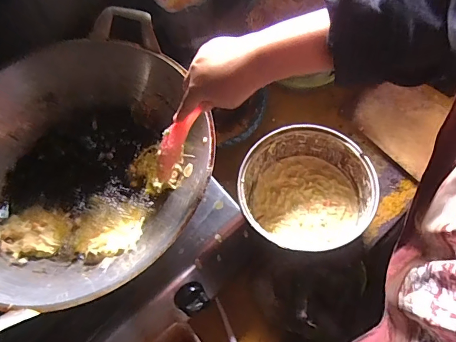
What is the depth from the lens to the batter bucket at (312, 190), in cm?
63.7
